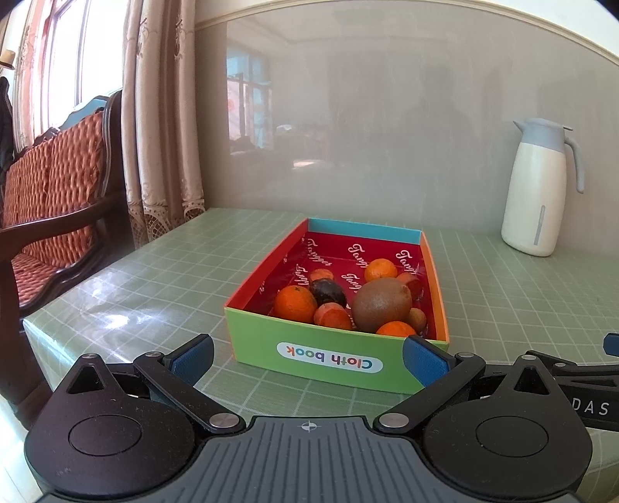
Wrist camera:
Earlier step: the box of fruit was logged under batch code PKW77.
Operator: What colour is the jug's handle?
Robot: The jug's handle is grey.
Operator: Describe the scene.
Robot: An open box holding several fruits sits on a table with a grid-patterned green surface, with a black gripper in front of it. A tall jug stands to the right, and a curtain and a dark wooden seat with padded upholstery are on the left.
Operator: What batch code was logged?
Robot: The batch code logged was PKW77.
Operator: Distance of the brown kiwi located at (380, 305) relative to the surface at (226, 130), in centimetres?
Robot: Around 62.6 cm
Operator: The surface at (553, 229) farther than the brown kiwi located at (380, 305) by, in centimetres?
Robot: Around 16.1 cm
Operator: So which is further, the surface at (140, 134) or the dark plum located at (327, 293)?
Robot: The surface at (140, 134)
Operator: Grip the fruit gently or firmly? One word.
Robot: Gently
